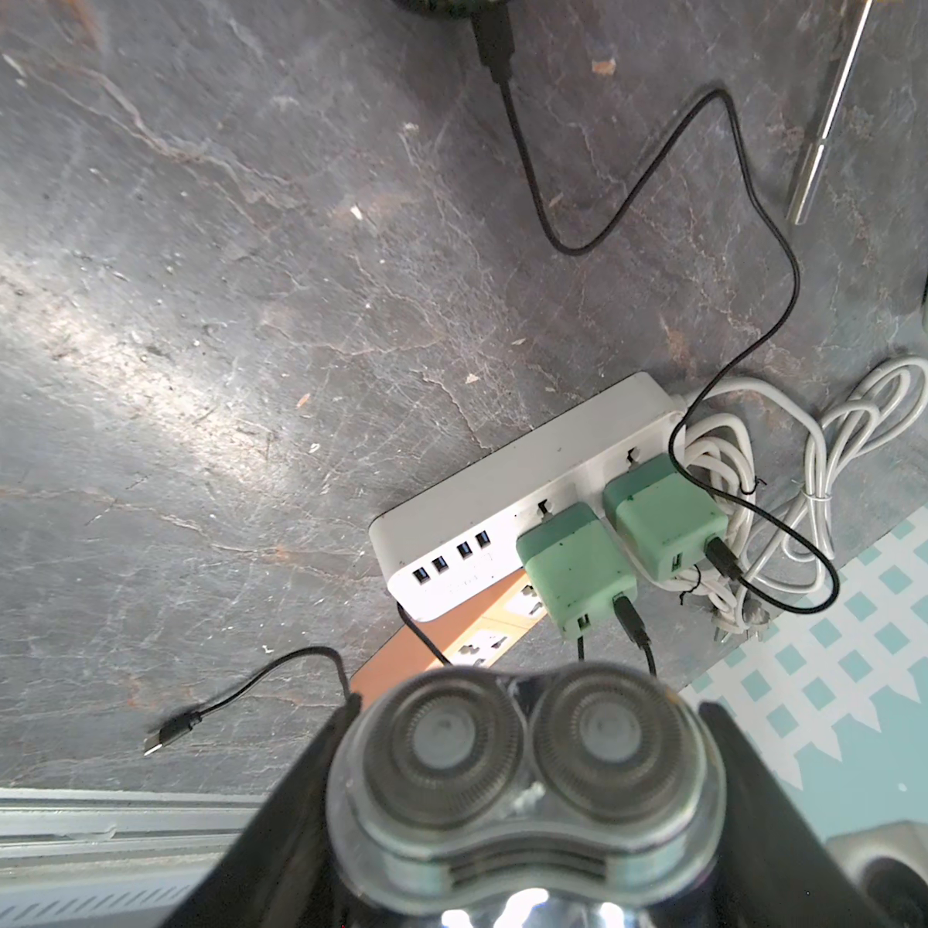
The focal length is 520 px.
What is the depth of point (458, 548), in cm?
23.2
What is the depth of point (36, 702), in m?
0.215
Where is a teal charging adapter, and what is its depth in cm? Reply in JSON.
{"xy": [665, 516], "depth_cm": 23.5}
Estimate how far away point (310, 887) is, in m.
0.069
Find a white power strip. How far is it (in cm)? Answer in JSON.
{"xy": [443, 539], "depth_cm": 22.7}
